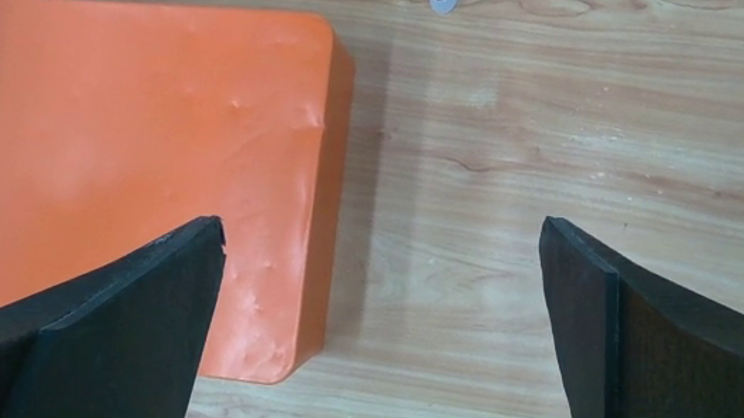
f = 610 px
Q: Give the horizontal offset in the image from the fingertips to the closed orange box at [47, 144]. In millimetres, please.
A: left 194 mm
Q: gripper pushed 300 mm where it points... still short of the closed orange box at [47, 144]? Write 1 for yes and 0 for no.
A: 0
